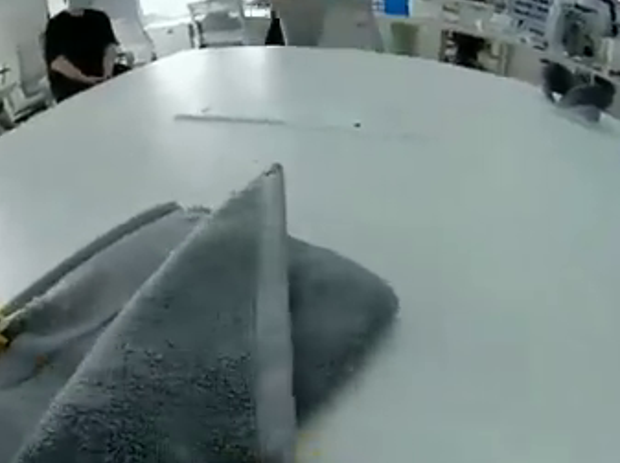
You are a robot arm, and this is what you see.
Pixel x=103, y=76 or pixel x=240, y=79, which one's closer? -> pixel x=240, y=79
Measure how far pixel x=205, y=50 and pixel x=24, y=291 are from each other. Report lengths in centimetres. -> approximately 103 cm
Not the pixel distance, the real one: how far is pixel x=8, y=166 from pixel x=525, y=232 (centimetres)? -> approximately 62 cm
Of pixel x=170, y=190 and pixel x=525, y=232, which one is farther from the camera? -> pixel x=170, y=190
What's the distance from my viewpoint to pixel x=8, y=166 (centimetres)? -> approximately 43 cm
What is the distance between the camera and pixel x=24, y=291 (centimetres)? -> approximately 20 cm
